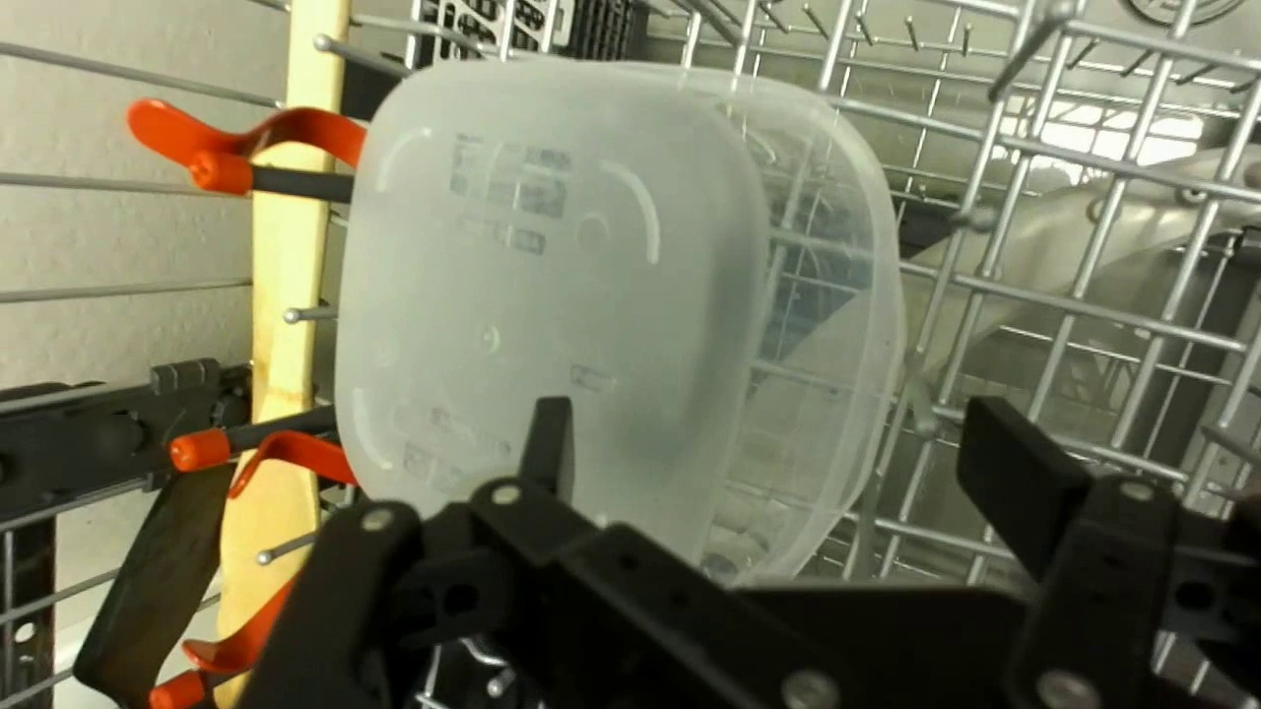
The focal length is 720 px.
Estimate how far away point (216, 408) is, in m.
0.35
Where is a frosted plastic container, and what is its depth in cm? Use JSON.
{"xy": [575, 193], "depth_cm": 17.2}
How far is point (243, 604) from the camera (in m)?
0.35
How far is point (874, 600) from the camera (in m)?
0.10
